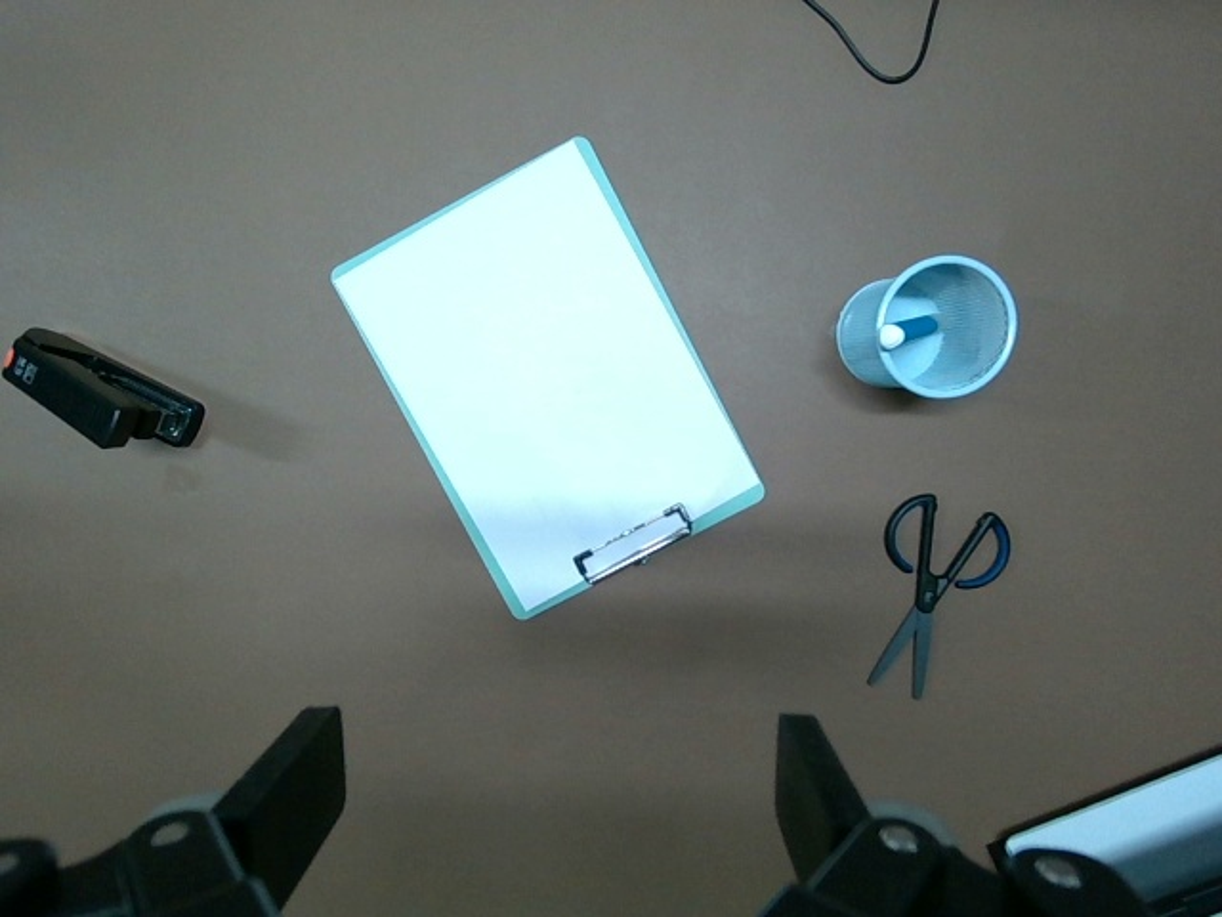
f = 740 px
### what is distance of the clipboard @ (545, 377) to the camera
Close to 57.0 cm.

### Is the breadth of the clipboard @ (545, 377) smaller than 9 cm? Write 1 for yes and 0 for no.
0

